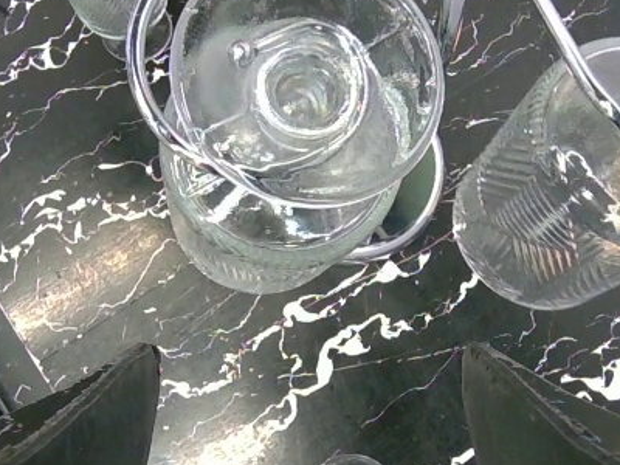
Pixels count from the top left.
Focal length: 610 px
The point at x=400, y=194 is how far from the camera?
approximately 473 millimetres
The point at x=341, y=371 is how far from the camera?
approximately 445 millimetres
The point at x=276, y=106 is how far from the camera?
approximately 131 millimetres
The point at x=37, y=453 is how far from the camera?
approximately 81 millimetres
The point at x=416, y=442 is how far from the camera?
approximately 434 millimetres
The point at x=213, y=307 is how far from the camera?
approximately 454 millimetres
